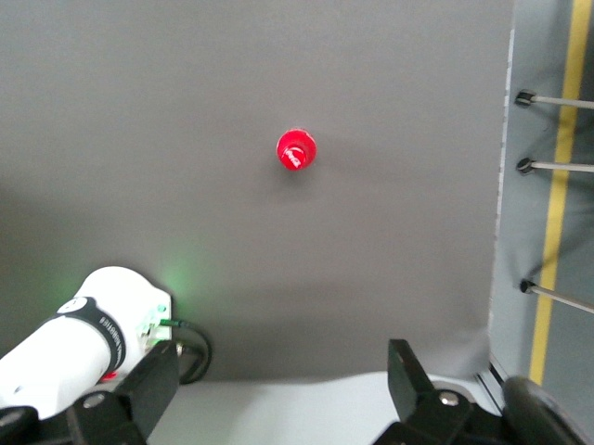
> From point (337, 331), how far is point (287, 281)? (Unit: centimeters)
It's about 14.0 cm.
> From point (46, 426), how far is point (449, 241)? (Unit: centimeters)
It's about 61.8 cm.
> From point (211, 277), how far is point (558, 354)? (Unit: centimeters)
It's about 180.6 cm.
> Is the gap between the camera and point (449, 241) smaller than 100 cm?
Yes
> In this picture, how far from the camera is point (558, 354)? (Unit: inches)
Close to 66.1 in.
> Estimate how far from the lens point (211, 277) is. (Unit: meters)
Its depth is about 0.640 m.
